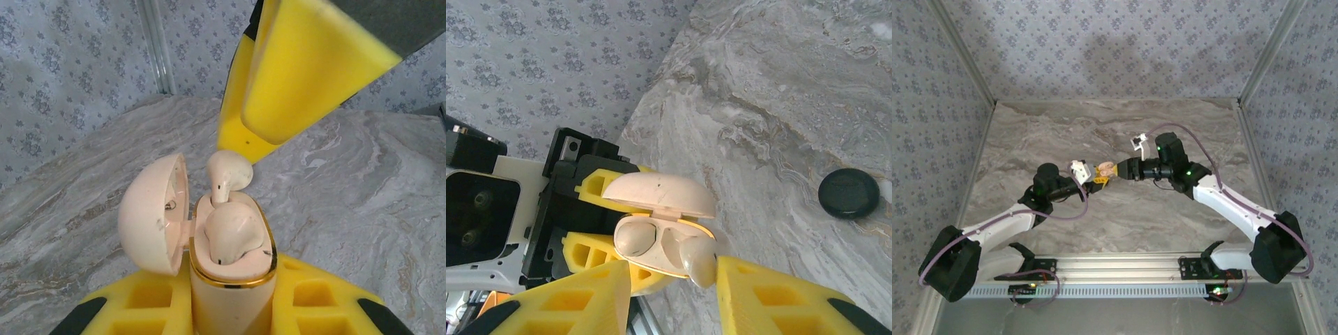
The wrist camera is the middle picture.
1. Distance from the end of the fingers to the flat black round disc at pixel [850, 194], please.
22.2 centimetres
